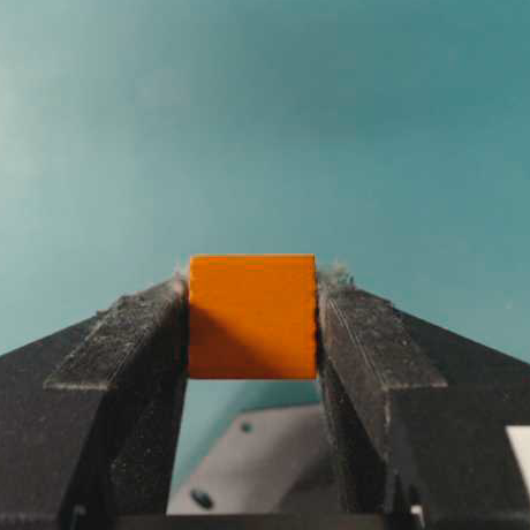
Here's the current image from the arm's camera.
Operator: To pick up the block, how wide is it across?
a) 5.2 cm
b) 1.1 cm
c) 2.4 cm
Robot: c) 2.4 cm
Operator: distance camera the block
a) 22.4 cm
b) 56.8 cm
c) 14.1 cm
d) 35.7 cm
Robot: c) 14.1 cm
